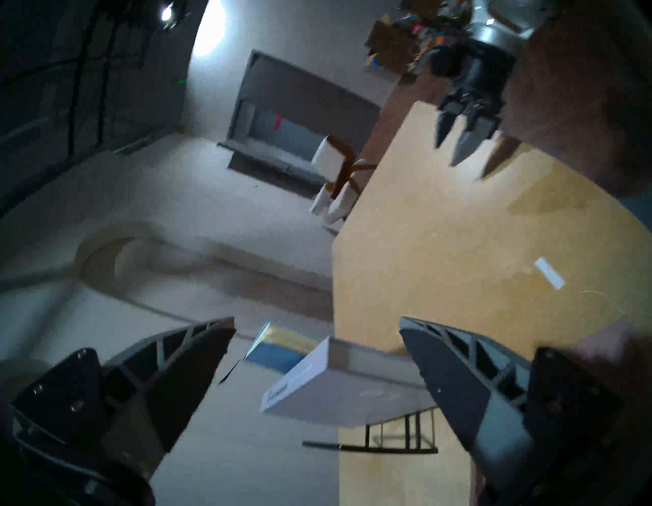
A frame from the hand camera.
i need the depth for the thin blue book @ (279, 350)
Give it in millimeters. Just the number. 268
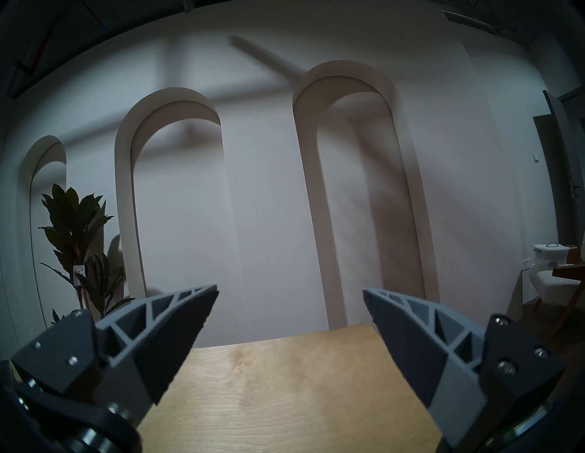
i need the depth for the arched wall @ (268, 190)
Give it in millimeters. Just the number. 1422
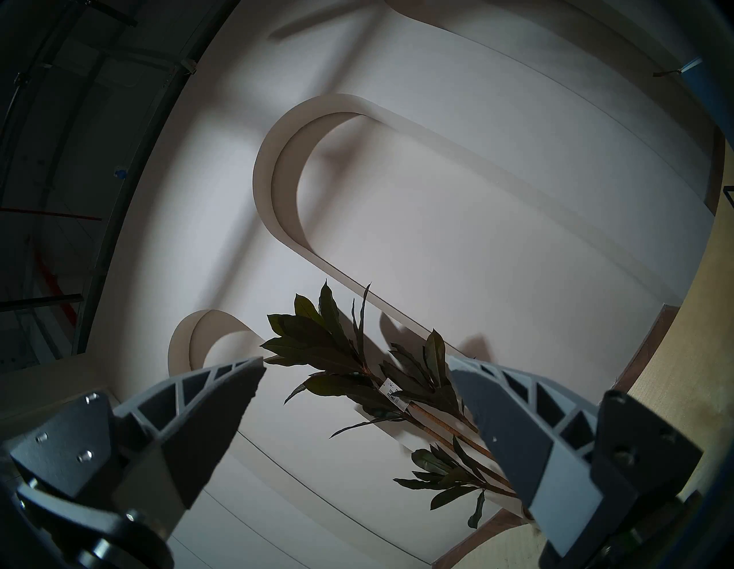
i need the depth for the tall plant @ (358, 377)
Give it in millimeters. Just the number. 1117
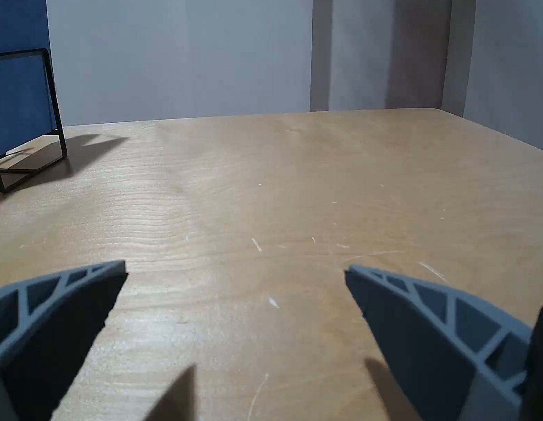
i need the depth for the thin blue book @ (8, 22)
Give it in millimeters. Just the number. 281
